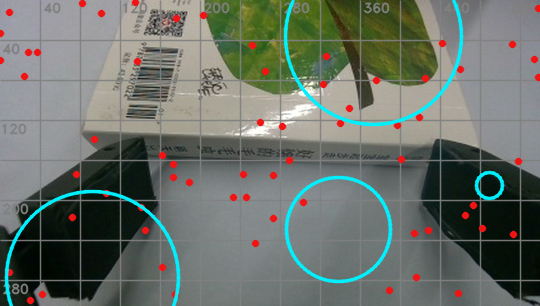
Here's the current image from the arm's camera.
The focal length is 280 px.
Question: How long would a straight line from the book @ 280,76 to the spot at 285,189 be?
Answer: From the book @ 280,76 to the spot at 285,189 it is 4 cm.

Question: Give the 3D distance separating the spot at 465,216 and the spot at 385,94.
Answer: In the real scene, the spot at 465,216 and the spot at 385,94 are separated by 4 cm, point to point.

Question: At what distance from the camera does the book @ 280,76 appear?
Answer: The book @ 280,76 has a depth from the camera of 9 cm.

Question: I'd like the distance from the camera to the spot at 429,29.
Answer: The estimated depth of the spot at 429,29 from the camera is 10 cm.

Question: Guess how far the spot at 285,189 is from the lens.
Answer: From where the picture was taken, the spot at 285,189 is about 10 cm away.

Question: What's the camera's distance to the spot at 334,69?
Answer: The spot at 334,69 sits 9 cm from the camera.

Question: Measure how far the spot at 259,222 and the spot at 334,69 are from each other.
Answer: As the crow flies, the spot at 259,222 to the spot at 334,69 is 6 cm.

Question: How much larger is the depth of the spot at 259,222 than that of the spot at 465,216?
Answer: Seen from the camera, the spot at 259,222 lies further off than the spot at 465,216 by about 2 cm.

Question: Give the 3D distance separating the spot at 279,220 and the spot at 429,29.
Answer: distance from the spot at 279,220 to the spot at 429,29 is roughly 9 cm

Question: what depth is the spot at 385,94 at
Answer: Seen from the camera, the spot at 385,94 lies at a depth of 9 cm.

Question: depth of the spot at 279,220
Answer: From the viewpoint of this photo, the spot at 279,220 is 9 cm away.

